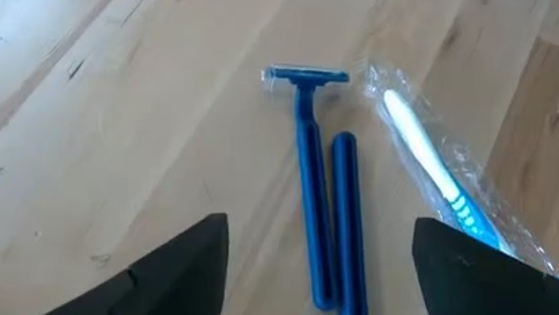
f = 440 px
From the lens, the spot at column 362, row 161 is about 21 cm away.
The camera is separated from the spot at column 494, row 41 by 24 cm.
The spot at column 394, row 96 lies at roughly 22 cm from the camera.
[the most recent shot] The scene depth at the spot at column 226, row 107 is 23 cm.
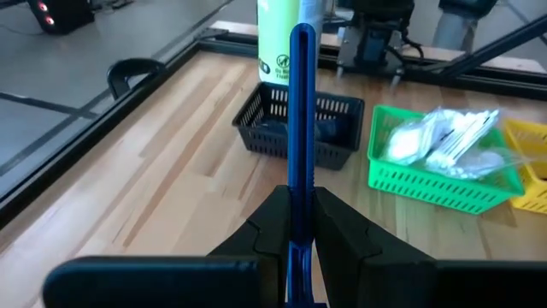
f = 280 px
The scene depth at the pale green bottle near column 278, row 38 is 44 cm.
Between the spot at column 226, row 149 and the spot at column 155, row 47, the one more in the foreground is the spot at column 226, row 149.
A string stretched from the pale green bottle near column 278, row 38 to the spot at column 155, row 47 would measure 268 cm.
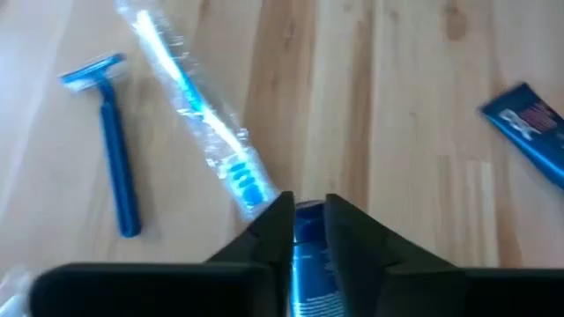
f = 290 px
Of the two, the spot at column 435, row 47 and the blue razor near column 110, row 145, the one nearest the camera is the blue razor near column 110, row 145.
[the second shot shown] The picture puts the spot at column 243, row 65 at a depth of 57 cm.
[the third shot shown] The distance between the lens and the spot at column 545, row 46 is 22 cm.
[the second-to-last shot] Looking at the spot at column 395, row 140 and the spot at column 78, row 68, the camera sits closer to the spot at column 395, row 140.
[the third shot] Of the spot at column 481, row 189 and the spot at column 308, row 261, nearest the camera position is the spot at column 308, row 261.
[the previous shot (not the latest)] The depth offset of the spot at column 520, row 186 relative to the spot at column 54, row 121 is -155 cm.
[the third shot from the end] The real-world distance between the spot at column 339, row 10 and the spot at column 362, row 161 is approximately 9 cm.
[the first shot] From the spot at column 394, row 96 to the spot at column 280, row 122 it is 6 cm.
